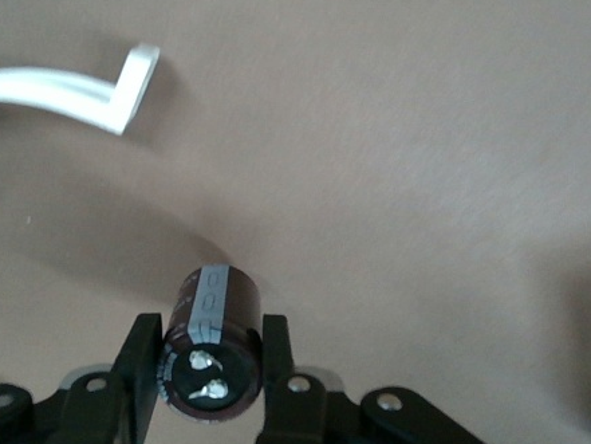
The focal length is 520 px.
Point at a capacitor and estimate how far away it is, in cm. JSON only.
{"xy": [209, 366], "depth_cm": 13.8}
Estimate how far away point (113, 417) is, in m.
0.10
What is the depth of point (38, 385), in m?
0.20
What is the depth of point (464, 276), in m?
0.19
